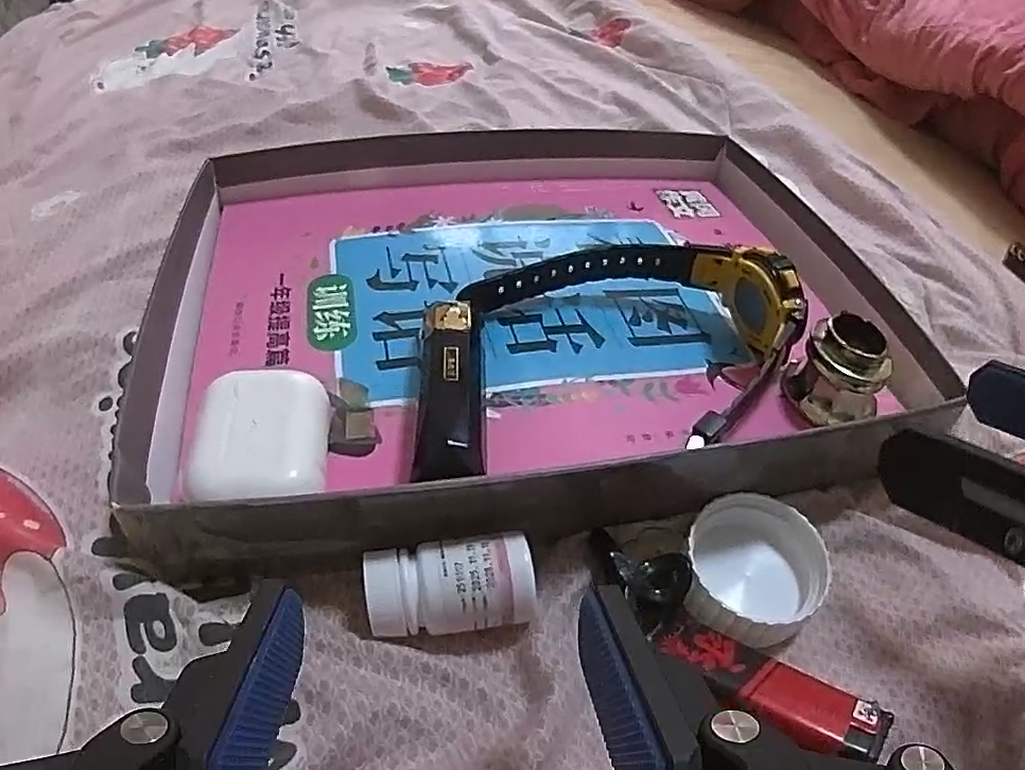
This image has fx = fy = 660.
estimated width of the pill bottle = 1.0 in
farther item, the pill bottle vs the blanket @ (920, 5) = the blanket
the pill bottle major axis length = 1.8 in
